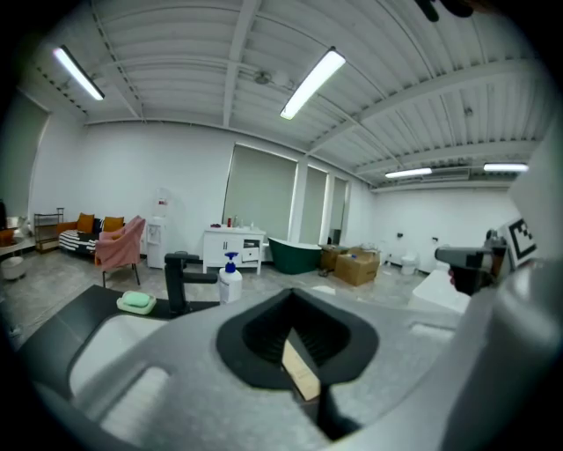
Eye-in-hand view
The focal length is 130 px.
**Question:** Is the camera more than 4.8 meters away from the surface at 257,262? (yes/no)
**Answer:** No

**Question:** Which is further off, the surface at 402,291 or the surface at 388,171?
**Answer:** That would be the surface at 388,171.

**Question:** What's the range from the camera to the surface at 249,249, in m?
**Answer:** Depth: 2.2 meters.

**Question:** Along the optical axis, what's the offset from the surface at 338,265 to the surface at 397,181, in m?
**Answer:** Something like 1.0 meters.

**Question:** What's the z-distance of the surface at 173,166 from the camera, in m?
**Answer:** That's 1.9 meters.

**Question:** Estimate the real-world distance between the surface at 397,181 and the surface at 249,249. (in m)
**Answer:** The distance is about 4.9 meters.

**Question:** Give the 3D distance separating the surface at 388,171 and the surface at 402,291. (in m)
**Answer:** Just about 3.2 meters.

